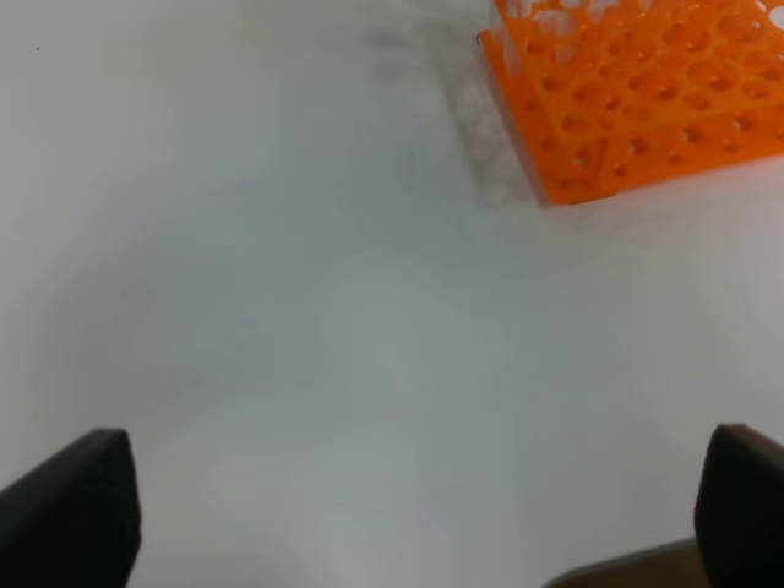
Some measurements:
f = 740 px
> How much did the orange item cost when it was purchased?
The photo does not show what the orange item cost.
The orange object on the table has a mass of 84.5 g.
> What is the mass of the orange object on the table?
84.5 g
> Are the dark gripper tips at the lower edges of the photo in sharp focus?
No, the gripper tips appear blurred.
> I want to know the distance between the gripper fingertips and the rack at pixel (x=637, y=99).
About 40.1cm.
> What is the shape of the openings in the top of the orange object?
The openings are round.
